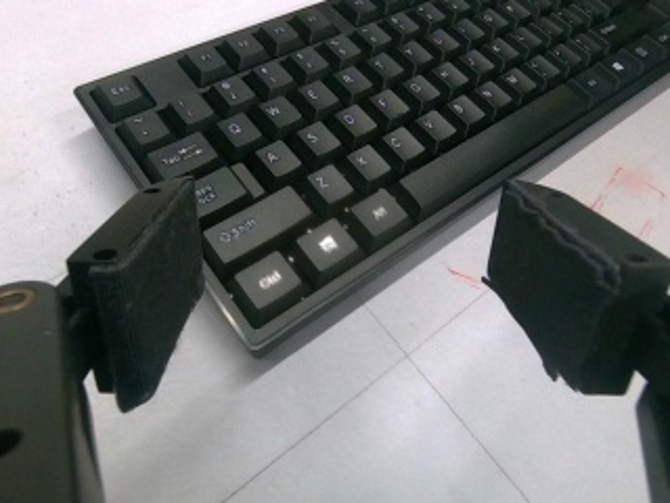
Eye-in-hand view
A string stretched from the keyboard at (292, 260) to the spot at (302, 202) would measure 0.8in.
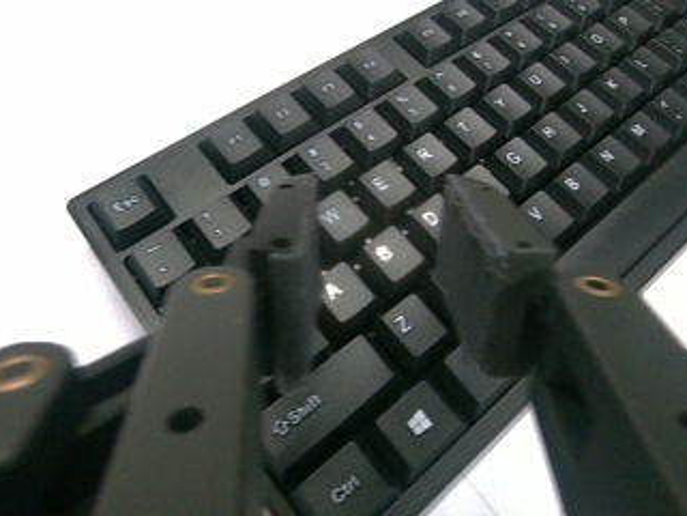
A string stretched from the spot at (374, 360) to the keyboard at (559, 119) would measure 4.2in.
